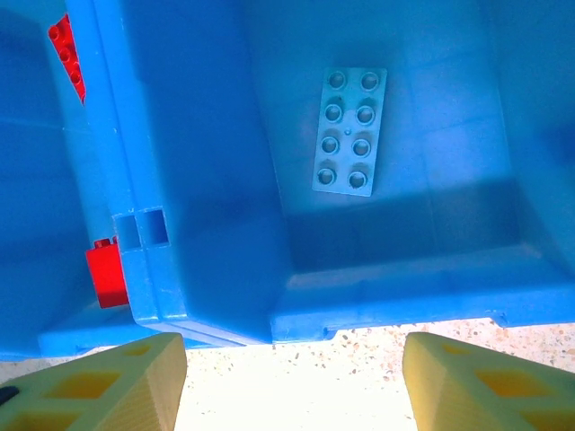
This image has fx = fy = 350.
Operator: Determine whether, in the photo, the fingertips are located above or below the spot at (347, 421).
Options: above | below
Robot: above
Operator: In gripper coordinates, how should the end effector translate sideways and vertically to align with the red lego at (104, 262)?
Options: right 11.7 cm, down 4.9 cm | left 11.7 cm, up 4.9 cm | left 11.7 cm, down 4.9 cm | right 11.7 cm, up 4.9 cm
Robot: left 11.7 cm, down 4.9 cm
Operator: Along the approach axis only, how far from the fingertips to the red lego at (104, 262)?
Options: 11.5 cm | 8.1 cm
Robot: 11.5 cm
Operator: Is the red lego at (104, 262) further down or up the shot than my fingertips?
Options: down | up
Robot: up
